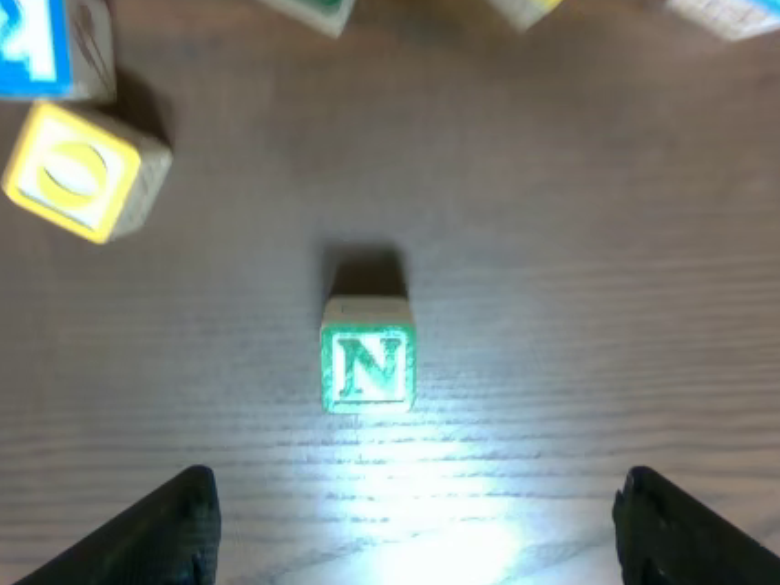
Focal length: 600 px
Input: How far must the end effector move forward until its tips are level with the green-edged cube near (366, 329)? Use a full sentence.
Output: Along where the gripper points, the separation between its tips and the green-edged cube near (366, 329) is 3.5 in.
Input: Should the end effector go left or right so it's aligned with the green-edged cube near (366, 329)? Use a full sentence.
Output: To grasp the green-edged cube near (366, 329), the jaws have to slide left.
